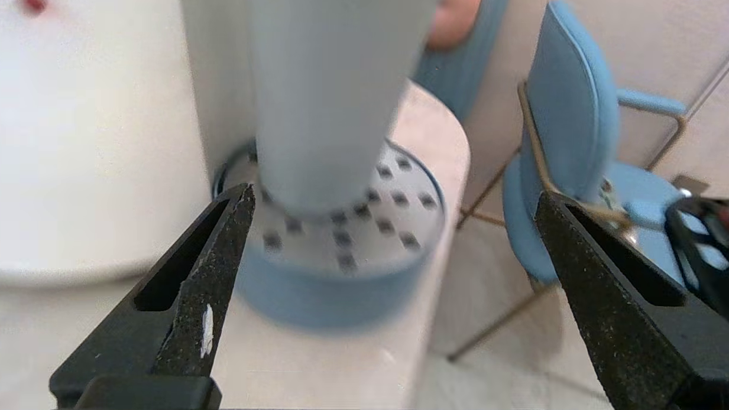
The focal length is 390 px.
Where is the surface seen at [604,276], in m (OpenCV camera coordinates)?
(0.053, 0.016, 0.085)

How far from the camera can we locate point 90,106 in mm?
121

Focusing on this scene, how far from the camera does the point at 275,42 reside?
0.398 ft

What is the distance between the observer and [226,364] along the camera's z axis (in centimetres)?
18.6

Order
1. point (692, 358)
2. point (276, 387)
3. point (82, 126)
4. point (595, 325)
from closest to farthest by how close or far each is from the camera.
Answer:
point (692, 358) → point (595, 325) → point (82, 126) → point (276, 387)

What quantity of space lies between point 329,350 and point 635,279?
151 millimetres

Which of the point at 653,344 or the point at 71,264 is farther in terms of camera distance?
the point at 71,264

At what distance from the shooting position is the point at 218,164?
174mm

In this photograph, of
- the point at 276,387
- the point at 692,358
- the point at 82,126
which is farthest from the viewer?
the point at 276,387

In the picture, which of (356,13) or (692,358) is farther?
(356,13)

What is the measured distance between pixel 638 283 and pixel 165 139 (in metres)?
0.154

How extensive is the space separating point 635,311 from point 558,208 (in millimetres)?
41

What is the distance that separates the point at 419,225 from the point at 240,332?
0.110 m

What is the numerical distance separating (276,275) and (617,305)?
0.131m

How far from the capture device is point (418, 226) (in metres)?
0.197

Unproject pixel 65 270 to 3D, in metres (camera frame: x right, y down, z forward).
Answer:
(-0.126, 0.027, 0.157)

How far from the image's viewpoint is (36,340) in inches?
6.59

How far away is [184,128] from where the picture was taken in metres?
0.144

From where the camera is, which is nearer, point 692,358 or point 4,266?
point 692,358

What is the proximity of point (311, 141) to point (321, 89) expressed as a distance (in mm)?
24

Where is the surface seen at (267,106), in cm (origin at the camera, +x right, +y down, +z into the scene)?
(-3.7, -3.7, 14.4)

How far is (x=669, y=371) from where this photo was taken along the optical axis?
6.5 cm

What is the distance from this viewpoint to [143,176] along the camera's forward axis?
0.147 m
